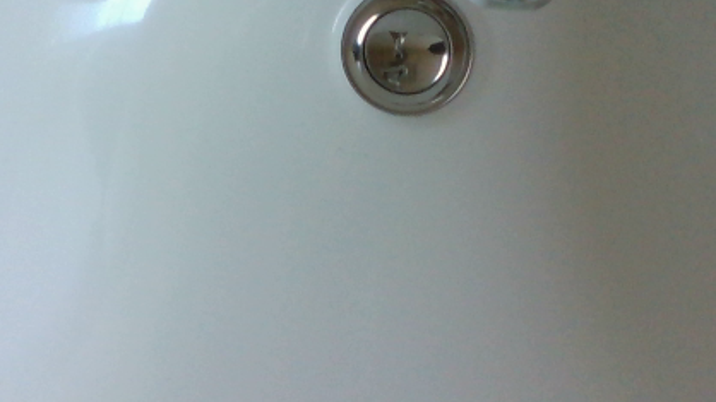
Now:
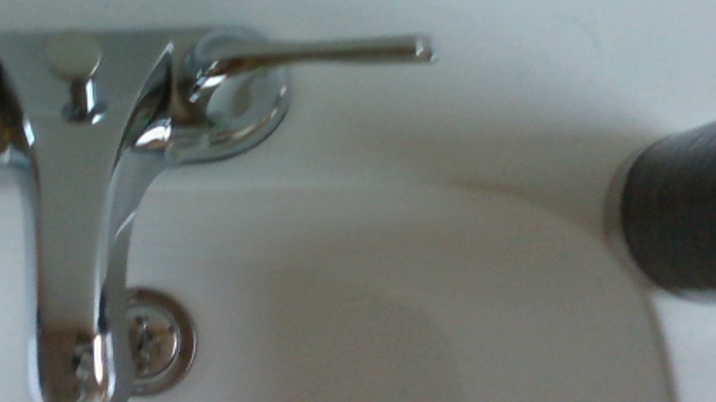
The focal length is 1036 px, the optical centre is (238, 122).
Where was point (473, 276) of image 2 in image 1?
out of view
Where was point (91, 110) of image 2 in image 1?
out of view
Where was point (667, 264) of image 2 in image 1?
out of view
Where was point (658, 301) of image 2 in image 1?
out of view
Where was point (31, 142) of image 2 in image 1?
out of view
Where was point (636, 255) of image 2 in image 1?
out of view
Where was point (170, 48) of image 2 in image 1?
out of view
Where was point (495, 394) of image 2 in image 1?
out of view
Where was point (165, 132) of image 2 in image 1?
out of view
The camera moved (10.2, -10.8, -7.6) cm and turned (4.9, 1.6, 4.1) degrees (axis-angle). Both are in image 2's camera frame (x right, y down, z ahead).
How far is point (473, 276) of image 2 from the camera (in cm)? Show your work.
In image 1: out of view, so can't triangulate
Depth ≈ 38.1 cm
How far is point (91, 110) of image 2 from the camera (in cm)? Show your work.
In image 1: out of view, so can't triangulate
Depth ≈ 33.9 cm
